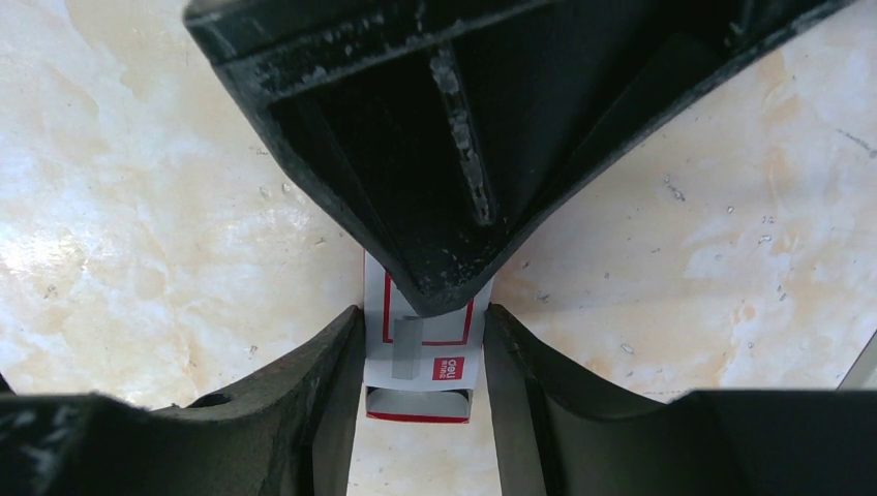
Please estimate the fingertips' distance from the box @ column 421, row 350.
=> Around 0.013 m.
